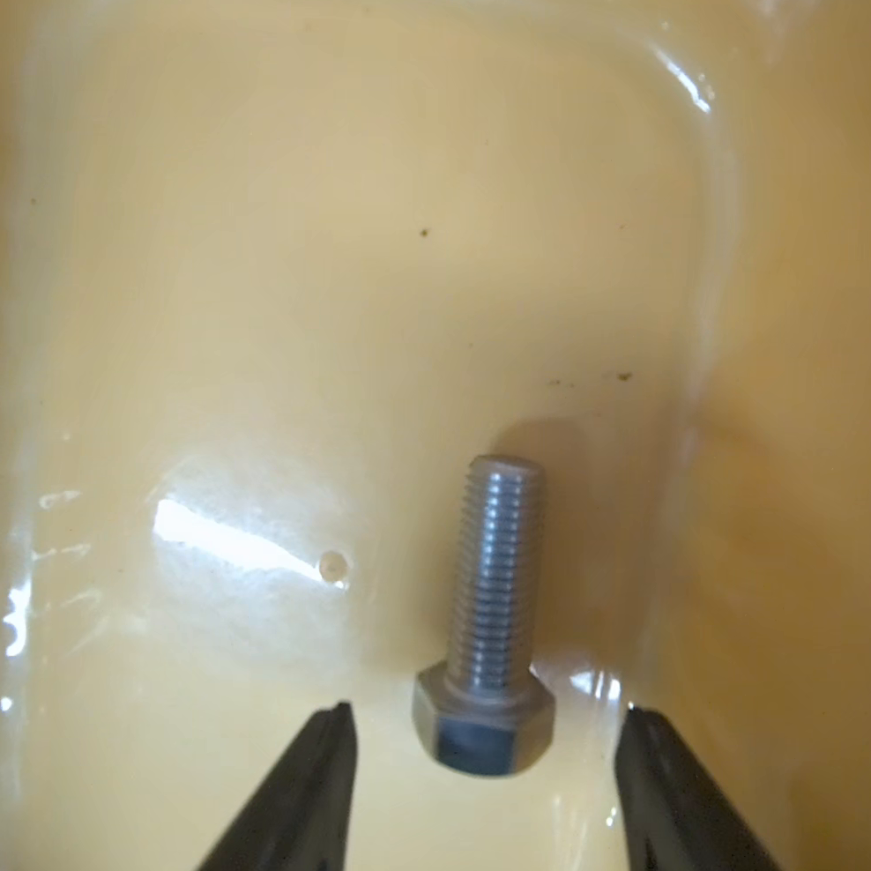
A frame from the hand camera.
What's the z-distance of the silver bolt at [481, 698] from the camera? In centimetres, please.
10.5 centimetres
